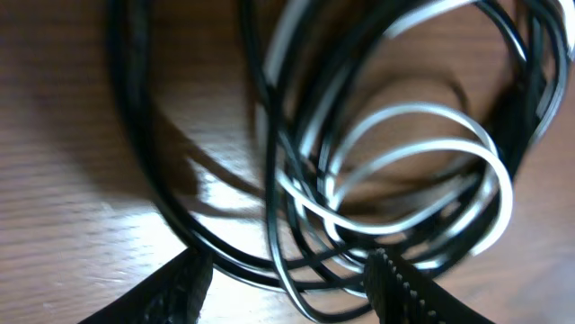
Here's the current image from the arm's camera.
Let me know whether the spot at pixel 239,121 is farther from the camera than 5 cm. Yes
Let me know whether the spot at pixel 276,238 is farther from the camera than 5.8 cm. Yes
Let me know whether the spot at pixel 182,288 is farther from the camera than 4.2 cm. Yes
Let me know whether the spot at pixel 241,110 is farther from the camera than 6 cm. Yes
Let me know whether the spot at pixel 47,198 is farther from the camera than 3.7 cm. Yes
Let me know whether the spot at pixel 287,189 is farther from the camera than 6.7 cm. Yes
